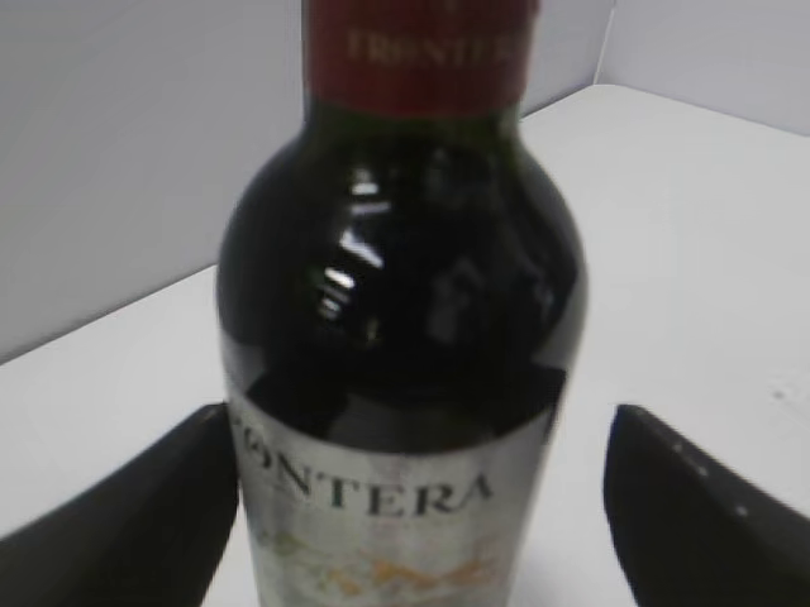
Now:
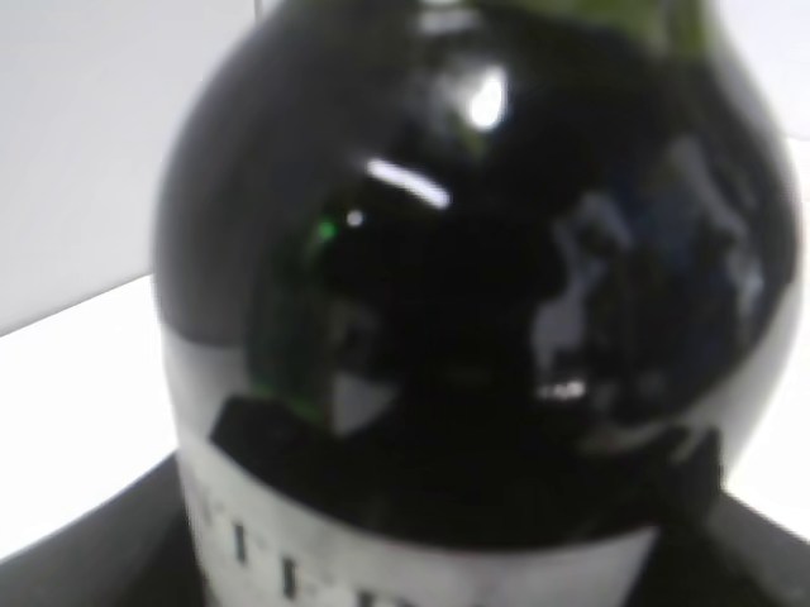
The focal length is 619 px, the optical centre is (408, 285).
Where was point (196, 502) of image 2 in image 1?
on the gripper
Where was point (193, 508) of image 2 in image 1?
on the gripper
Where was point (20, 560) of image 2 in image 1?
on the gripper
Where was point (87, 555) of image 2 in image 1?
on the gripper
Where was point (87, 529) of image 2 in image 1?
on the gripper
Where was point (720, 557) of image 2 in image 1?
on the gripper
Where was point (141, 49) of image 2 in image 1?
[209, 83]
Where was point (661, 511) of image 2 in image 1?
on the gripper
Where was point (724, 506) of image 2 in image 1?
on the gripper
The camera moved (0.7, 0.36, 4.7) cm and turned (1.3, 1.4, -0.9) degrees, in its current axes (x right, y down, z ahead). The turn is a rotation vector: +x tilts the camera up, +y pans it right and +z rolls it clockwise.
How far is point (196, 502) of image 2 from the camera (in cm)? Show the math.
Same point in image 1: it moves with the camera, so can't triangulate
Depth ≈ 8.8 cm
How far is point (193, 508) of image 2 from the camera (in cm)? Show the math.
Same point in image 1: it moves with the camera, so can't triangulate
Depth ≈ 8.6 cm
